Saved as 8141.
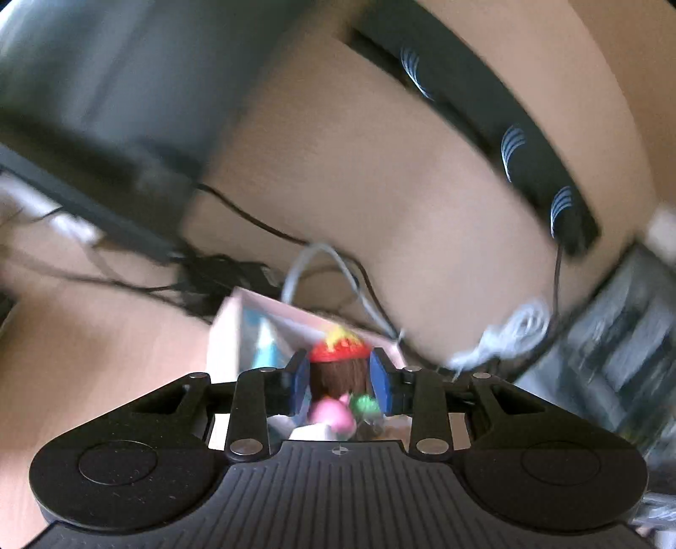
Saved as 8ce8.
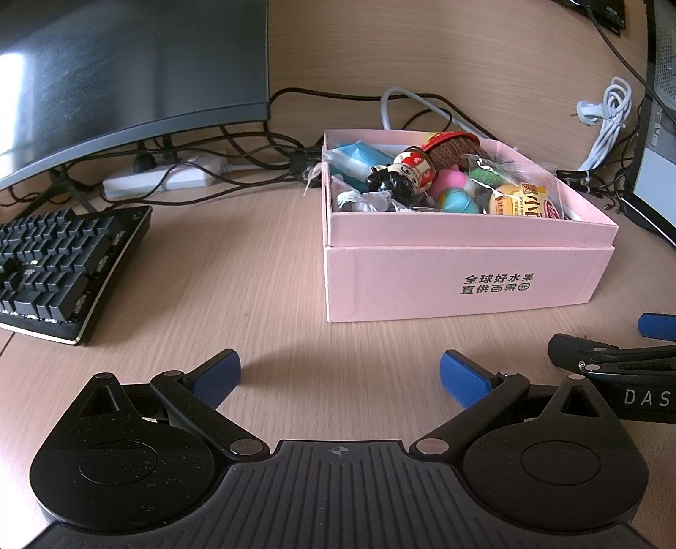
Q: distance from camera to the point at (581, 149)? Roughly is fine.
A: Depth: 37 centimeters.
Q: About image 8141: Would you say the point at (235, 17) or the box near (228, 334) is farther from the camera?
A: The farther one is the box near (228, 334).
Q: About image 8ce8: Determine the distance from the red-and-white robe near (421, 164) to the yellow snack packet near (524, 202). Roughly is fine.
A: The distance is about 8 centimeters.
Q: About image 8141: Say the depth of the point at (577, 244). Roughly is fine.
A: I'd estimate 40 centimeters.
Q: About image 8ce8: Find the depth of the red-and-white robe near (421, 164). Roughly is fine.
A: Its depth is about 20 centimeters.
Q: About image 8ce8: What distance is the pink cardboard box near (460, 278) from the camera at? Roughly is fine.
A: 17 centimeters, roughly.
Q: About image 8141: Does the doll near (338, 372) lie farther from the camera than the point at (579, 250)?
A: Nope.
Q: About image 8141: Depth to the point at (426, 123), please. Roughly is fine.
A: The depth is 31 centimeters.
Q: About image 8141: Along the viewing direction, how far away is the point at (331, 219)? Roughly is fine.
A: Around 36 centimeters.
